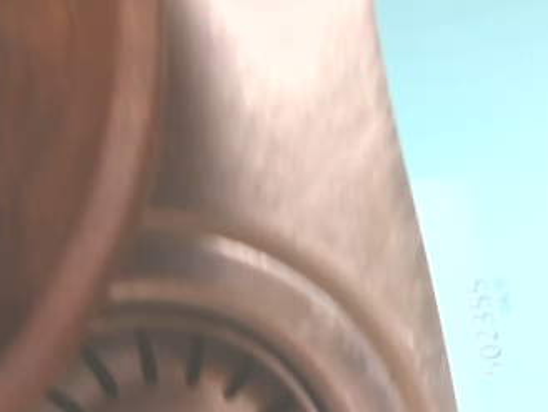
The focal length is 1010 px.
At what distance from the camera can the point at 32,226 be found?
0.17 meters

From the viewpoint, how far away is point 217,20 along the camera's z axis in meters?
0.19

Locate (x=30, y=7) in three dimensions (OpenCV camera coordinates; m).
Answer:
(-0.042, -0.034, 0.181)

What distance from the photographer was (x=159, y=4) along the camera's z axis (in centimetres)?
14.4

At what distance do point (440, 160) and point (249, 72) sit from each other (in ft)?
0.13

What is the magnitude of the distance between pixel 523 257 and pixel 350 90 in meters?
0.04

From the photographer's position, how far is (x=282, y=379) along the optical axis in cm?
18.8

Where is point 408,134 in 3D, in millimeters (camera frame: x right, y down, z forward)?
(25, -13, 185)

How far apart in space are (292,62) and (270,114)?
10 mm

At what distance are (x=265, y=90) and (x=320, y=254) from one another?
0.03 m

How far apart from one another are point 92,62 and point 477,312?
7.9 centimetres

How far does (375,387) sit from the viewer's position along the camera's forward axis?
18.4 centimetres

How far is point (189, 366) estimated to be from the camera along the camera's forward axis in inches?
7.56

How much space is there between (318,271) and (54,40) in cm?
6.1

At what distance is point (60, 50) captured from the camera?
17.7cm

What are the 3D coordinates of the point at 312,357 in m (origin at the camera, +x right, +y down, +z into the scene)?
(0.007, 0.028, 0.186)

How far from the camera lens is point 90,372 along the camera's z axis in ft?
0.64

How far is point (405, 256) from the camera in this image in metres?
0.18
